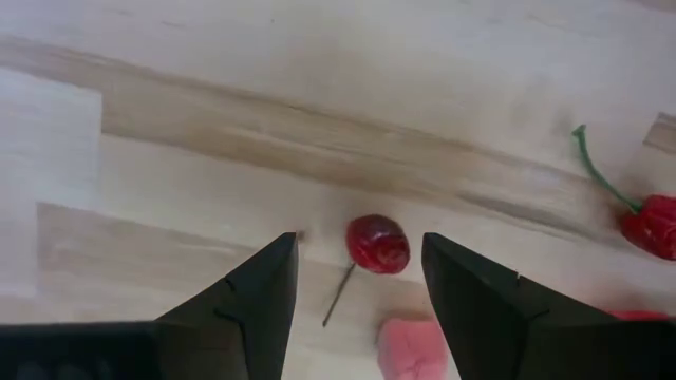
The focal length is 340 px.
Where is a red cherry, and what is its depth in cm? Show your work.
Location: (376, 241)
Endpoints: (346, 244), (408, 244)
Apparent size = 408 − 346 = 62 px
Real size ≈ 2.2 cm
Distance = focal length × real size ÷ apparent size = 340 × 2.2 ÷ 62 = 12.1 cm
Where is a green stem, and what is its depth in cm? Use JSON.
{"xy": [635, 205], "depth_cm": 13.0}
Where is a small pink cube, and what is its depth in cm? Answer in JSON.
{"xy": [412, 342], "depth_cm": 13.5}
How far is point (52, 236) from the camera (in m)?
0.124
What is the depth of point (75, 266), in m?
0.129
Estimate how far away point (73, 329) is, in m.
0.033
